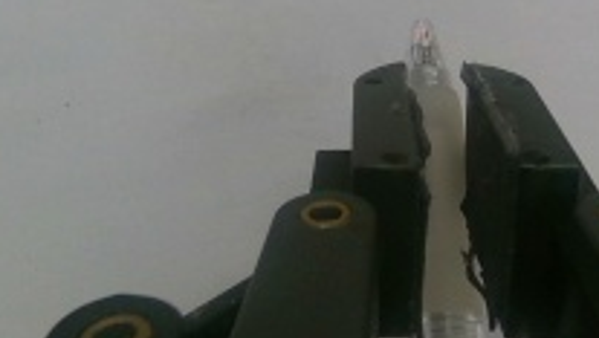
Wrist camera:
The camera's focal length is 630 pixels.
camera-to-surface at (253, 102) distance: 16 cm.
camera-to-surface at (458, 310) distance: 9 cm.
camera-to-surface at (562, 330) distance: 8 cm.
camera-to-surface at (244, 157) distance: 15 cm.
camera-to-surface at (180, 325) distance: 7 cm.
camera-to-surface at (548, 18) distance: 17 cm.
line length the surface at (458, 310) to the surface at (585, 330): 2 cm.
